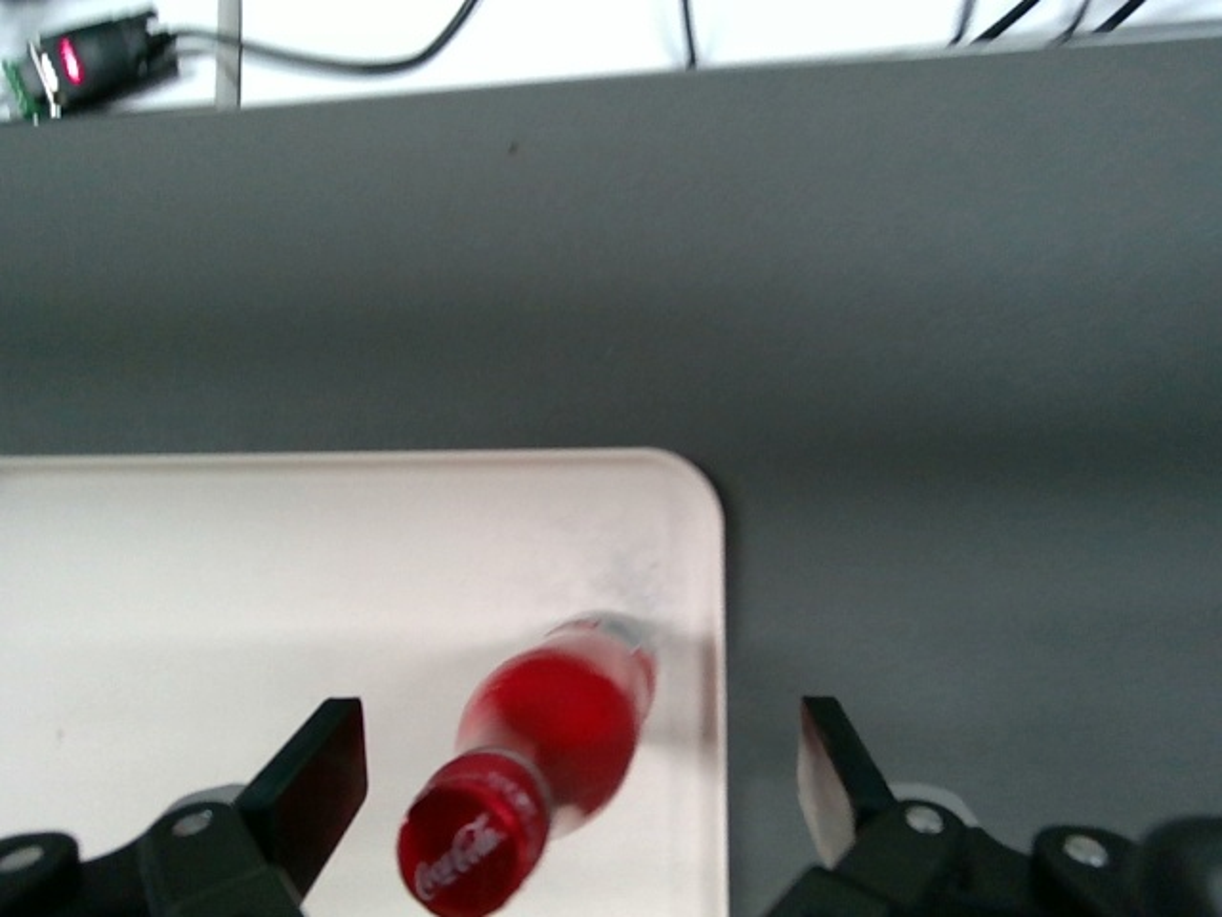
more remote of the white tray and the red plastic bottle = white tray
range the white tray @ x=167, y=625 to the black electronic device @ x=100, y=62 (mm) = 294
